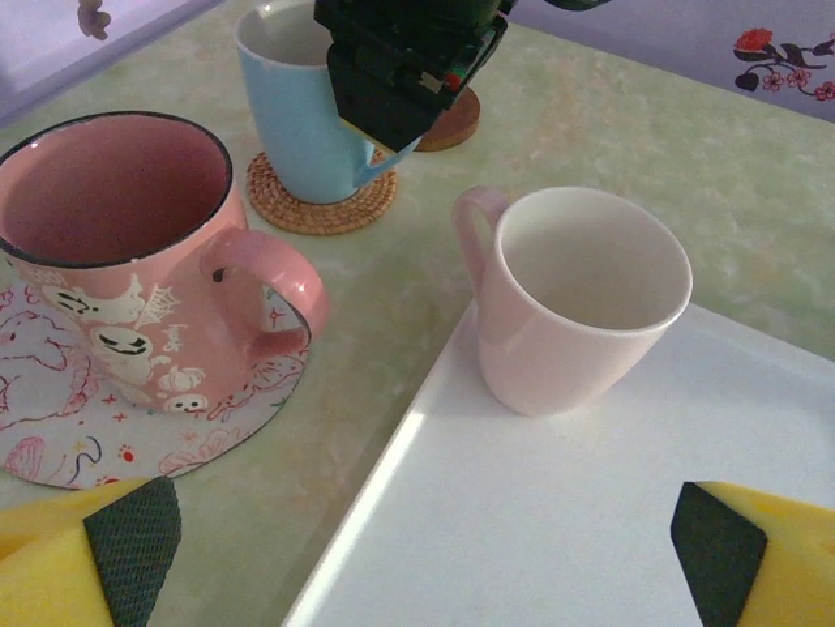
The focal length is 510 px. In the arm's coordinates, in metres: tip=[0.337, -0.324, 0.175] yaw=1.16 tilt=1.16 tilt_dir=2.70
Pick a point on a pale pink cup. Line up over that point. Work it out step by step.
Pale pink cup: pixel (581, 301)
Going straight down, the gripper lands at: (399, 602)
Error right in the picture ≈ 0.086 m
Error up in the picture ≈ 0.130 m
Picture right, in the arm's axes = (cos(yaw), sin(yaw)) = (cos(1.16), sin(1.16)) = (0.399, 0.917)
Picture up, in the arm's axes = (-sin(yaw), cos(yaw)) = (-0.917, 0.399)
Move = error right × picture right + error up × picture up = 0.086 × (0.399, 0.917) + 0.130 × (-0.917, 0.399) = (-0.085, 0.131) m
New position = tip + move = (0.337, -0.324) + (-0.085, 0.131) = (0.252, -0.193) m
Distance to move = √((-0.085)² + 0.131²) = 0.156 m
Lined up to begin with (within 0.02 m)? 0.156 ≥ 0.02, so no
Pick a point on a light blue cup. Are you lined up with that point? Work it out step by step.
Light blue cup: pixel (303, 128)
Going straight down, the gripper lands at: (399, 602)
Error right in the picture ≈ -0.066 m
Error up in the picture ≈ 0.226 m
Picture right, in the arm's axes = (cos(yaw), sin(yaw)) = (cos(1.16), sin(1.16)) = (0.399, 0.917)
Picture up, in the arm's axes = (-sin(yaw), cos(yaw)) = (-0.917, 0.399)
Move = error right × picture right + error up × picture up = -0.066 × (0.399, 0.917) + 0.226 × (-0.917, 0.399) = (-0.234, 0.030) m
New position = tip + move = (0.337, -0.324) + (-0.234, 0.030) = (0.103, -0.294) m
Distance to move = √((-0.234)² + 0.030²) = 0.236 m
Lined up (within 0.02 m)? 0.236 ≥ 0.02, so no
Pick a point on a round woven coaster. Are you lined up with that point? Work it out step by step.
Round woven coaster: pixel (325, 209)
Going straight down, the gripper lands at: (399, 602)
Error right in the picture ≈ -0.060 m
Error up in the picture ≈ 0.236 m
Picture right, in the arm's axes = (cos(yaw), sin(yaw)) = (cos(1.16), sin(1.16)) = (0.399, 0.917)
Picture up, in the arm's axes = (-sin(yaw), cos(yaw)) = (-0.917, 0.399)
Move = error right × picture right + error up × picture up = -0.060 × (0.399, 0.917) + 0.236 × (-0.917, 0.399) = (-0.240, 0.039) m
New position = tip + move = (0.337, -0.324) + (-0.240, 0.039) = (0.097, -0.285) m
Distance to move = √((-0.240)² + 0.039²) = 0.243 m
Lined up (within 0.02 m)? 0.243 ≥ 0.02, so no
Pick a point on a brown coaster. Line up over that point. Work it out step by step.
Brown coaster: pixel (455, 124)
Going straight down, the gripper lands at: (399, 602)
Error right in the picture ≈ 0.033 m
Error up in the picture ≈ 0.340 m
Picture right, in the arm's axes = (cos(yaw), sin(yaw)) = (cos(1.16), sin(1.16)) = (0.399, 0.917)
Picture up, in the arm's axes = (-sin(yaw), cos(yaw)) = (-0.917, 0.399)
Move = error right × picture right + error up × picture up = 0.033 × (0.399, 0.917) + 0.340 × (-0.917, 0.399) = (-0.299, 0.166) m
New position = tip + move = (0.337, -0.324) + (-0.299, 0.166) = (0.038, -0.158) m
Distance to move = √((-0.299)² + 0.166²) = 0.342 m
Lined up to begin with (within 0.02 m)? 0.342 ≥ 0.02, so no
